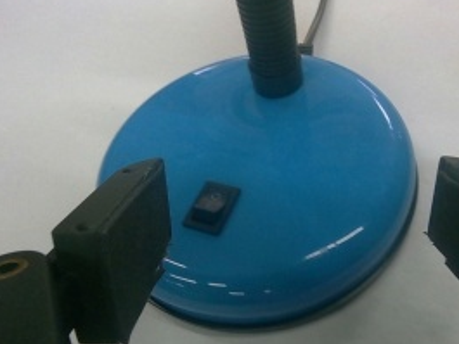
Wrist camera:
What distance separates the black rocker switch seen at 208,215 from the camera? 13.5 cm
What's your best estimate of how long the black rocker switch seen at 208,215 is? 2.0 cm
